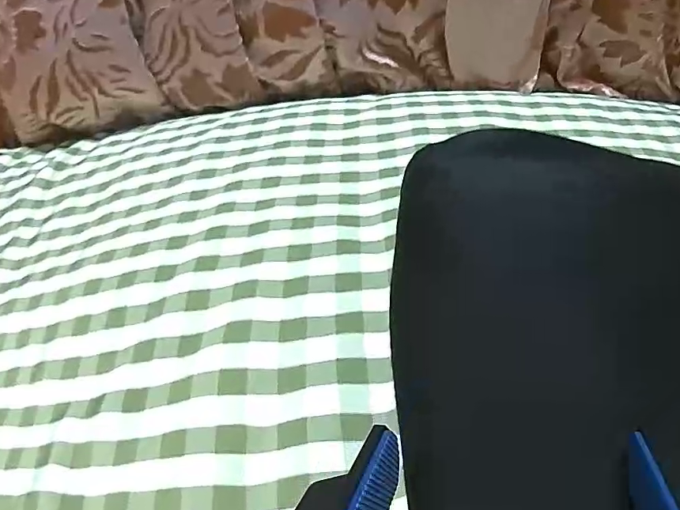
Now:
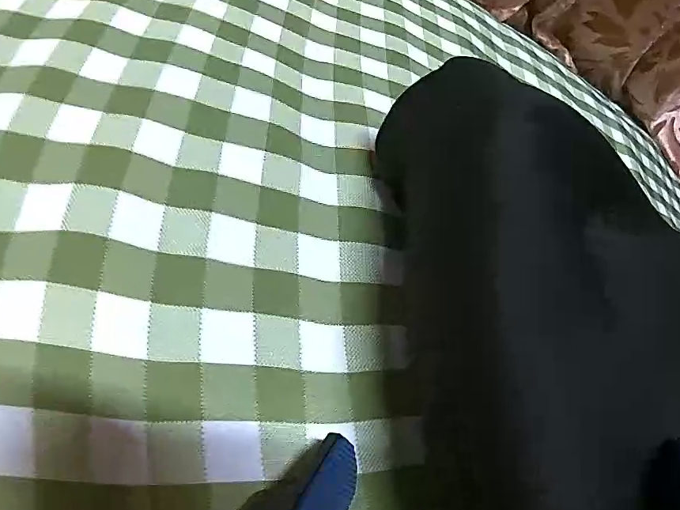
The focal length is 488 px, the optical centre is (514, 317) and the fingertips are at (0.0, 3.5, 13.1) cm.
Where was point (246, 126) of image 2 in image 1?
[320, 278]
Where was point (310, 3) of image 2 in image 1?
[357, 158]
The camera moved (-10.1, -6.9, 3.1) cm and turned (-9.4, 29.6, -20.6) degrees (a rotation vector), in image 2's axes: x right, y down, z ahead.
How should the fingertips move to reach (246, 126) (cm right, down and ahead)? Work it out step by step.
Match in image 1: (320, 278)
Lens distortion: too large to triangulate
Depth by eye ≈ 13.6 cm
Right of the camera ≈ -9.0 cm
Down from the camera ≈ -6.4 cm
Offset = (right, down, depth) - fingertips = (-9.0, -6.4, 13.6) - (0.0, 3.5, 13.1) = (-9.0, -9.9, 0.5) cm
Between the fingers? no
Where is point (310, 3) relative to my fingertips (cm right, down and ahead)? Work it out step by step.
Match in image 1: (357, 158)
Lens distortion: too large to triangulate
Depth by eye ≈ 19.0 cm
Right of the camera ≈ -10.2 cm
Down from the camera ≈ -15.6 cm
Offset = (right, down, depth) - fingertips = (-10.2, -15.6, 19.0) - (0.0, 3.5, 13.1) = (-10.2, -19.1, 5.9) cm
Between the fingers? no
